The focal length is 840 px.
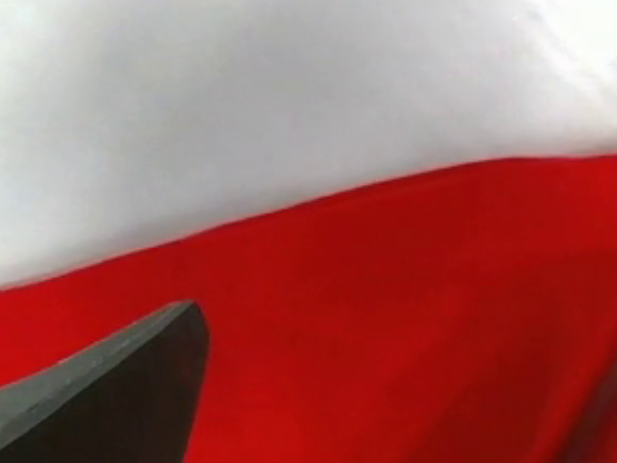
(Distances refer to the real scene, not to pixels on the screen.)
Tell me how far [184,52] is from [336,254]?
0.054 meters

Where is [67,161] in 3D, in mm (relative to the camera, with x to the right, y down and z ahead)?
(-52, -16, 195)

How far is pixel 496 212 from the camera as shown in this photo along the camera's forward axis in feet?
0.579

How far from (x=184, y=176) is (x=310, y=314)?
41mm

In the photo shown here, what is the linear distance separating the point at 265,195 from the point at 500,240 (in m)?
0.052

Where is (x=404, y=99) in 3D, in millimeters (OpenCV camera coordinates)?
(20, -28, 176)

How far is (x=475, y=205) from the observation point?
17.7 cm

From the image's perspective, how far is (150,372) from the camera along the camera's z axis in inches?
5.10

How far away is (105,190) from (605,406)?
122 mm

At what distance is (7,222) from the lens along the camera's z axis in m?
0.203

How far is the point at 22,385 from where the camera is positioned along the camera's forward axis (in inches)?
4.42

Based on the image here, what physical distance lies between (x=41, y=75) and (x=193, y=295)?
0.057m

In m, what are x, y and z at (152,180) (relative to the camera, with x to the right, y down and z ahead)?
(-0.034, -0.011, 0.193)

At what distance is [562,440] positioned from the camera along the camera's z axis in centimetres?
18.4

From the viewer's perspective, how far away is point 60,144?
194mm

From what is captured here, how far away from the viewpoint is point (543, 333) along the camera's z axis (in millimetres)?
180

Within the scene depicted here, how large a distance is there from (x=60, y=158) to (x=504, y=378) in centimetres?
11.0

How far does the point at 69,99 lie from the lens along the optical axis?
19.1 cm
